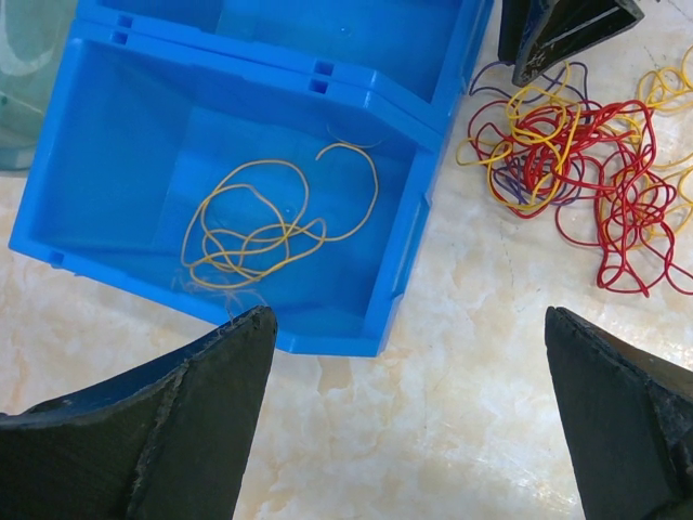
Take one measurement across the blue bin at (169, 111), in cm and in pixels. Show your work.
Actual span ≈ 14.9 cm
Edge pixels: (193, 315), (265, 65)
Span in the image = sqrt((265 - 193)^2 + (315 - 65)^2) = 260 px
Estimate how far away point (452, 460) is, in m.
0.352
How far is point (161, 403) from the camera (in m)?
0.082
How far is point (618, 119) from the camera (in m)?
0.336
